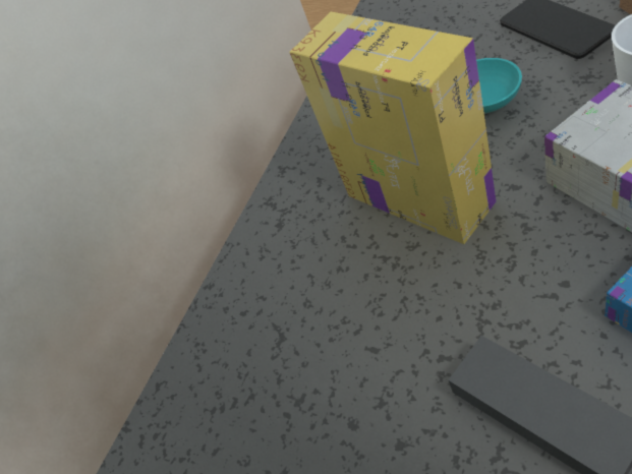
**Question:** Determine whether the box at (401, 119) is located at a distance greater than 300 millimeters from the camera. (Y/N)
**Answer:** Y

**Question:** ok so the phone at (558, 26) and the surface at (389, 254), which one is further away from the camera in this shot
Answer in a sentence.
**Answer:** My answer is the phone at (558, 26).

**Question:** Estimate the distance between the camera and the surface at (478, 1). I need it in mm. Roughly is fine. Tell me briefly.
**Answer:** About 889 millimeters from the camera.

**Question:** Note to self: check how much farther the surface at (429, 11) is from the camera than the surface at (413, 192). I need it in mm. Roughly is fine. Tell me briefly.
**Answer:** About 288 millimeters further away.

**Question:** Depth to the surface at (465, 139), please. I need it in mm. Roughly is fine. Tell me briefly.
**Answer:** Roughly 557 millimeters.

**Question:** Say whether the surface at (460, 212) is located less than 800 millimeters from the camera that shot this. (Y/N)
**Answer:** Y

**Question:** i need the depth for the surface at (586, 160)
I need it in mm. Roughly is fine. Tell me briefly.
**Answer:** About 572 millimeters from the camera.

